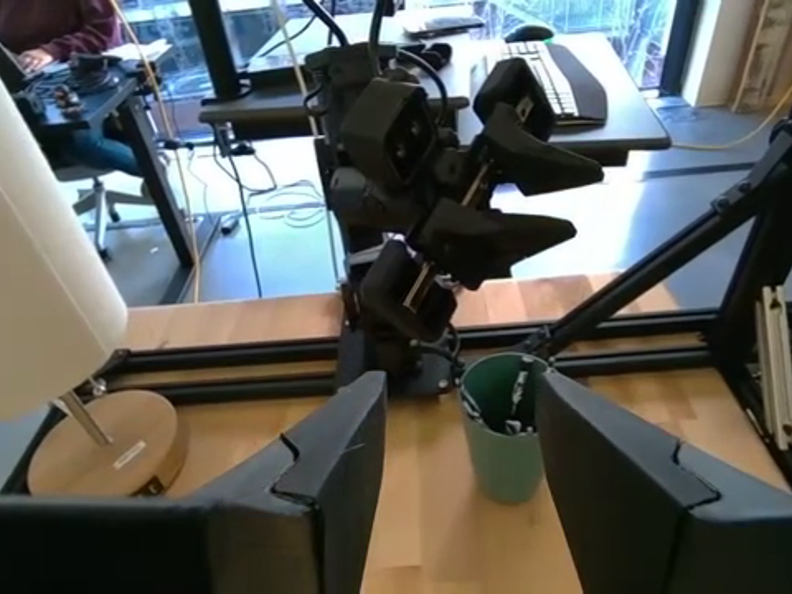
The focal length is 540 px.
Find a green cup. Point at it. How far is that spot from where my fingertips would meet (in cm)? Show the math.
Where the fingertips would meet: pixel (460, 395), depth ≈ 11.0 cm
Green cup: pixel (507, 454), depth ≈ 41.2 cm
Ahead = object depth - fingertip depth = 41.2 - 11.0 = 30.2 cm
Right of the fingertips ≈ 6.5 cm
Down from the fingertips ≈ 9.9 cm
Distance = √(ahead² + right² + down²) = √(30.2² + 6.5² + 9.9²) = 32.4 cm
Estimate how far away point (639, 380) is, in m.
0.571
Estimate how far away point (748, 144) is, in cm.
272.0
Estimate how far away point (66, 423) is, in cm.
54.4
